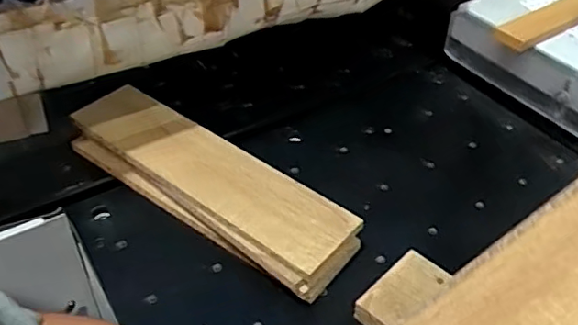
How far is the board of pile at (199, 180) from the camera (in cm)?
65.7
